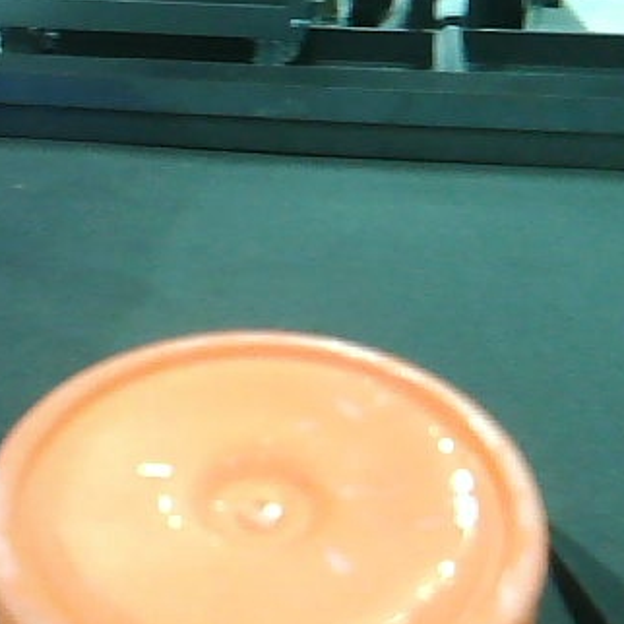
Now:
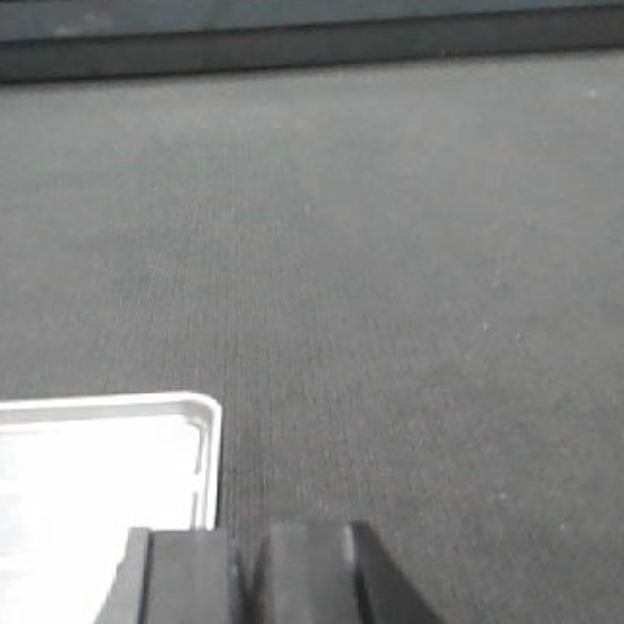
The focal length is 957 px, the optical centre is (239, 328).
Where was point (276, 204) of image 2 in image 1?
[441, 318]
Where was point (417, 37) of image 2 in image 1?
[581, 150]
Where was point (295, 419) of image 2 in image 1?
hidden
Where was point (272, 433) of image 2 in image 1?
hidden
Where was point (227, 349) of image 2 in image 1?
hidden
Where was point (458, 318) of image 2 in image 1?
[591, 461]
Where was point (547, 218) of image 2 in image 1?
out of view
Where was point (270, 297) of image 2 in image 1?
hidden
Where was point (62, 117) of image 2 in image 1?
[255, 194]
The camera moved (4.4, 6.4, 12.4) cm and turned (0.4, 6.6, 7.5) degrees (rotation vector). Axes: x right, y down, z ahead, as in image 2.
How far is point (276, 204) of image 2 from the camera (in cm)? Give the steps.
Same point in image 1: (441, 318)
Lens distortion: small
With the camera's turn undone = (441, 318) rotated by (-0.4, -6.6, -7.5) degrees = (326, 306)
Shift in y = 306 - 204 = 102 px
Pixels from centre = 306 - 328 = -22 px
Depth = (focal length * move down - pixels from centre * move ahead) / shift = (957 * 6.4 - (-22) * 12.4) / 102 = (6124.8 - (-272.8)) / 102 = 6397.6 / 102 = 62.7 cm
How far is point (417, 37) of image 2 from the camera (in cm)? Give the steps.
Same point in image 1: (581, 150)
Lens distortion: small
With the camera's turn undone = (581, 150) rotated by (-0.4, -6.6, -7.5) degrees = (437, 128)
Shift in y = 128 - 37 = 91 px
Pixels from centre = 128 - 328 = -200 px
Depth = (focal length * move down - pixels from centre * move ahead) / shift = (957 * 6.4 - (-200) * 12.4) / 91 = (6124.8 - (-2480)) / 91 = 8604.8 / 91 = 94.6 cm
